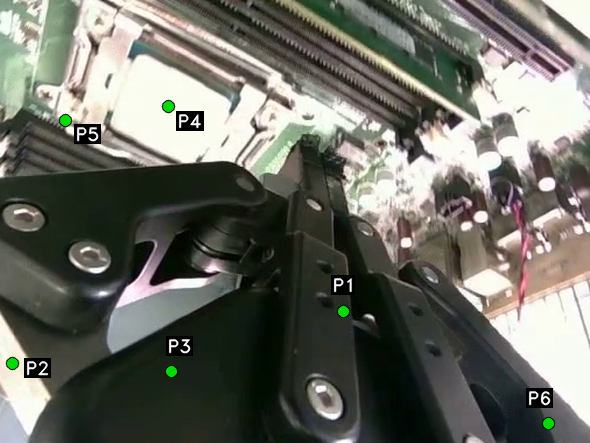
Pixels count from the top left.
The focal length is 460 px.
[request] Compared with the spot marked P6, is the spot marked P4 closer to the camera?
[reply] no
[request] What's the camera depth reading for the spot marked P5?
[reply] 7.4 in
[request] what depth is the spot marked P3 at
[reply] 2.5 in
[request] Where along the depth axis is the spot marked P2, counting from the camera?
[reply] 2.6 in
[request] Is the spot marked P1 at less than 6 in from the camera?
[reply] yes
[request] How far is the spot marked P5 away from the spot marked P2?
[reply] 5.9 in
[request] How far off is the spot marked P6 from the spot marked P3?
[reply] 2.6 in
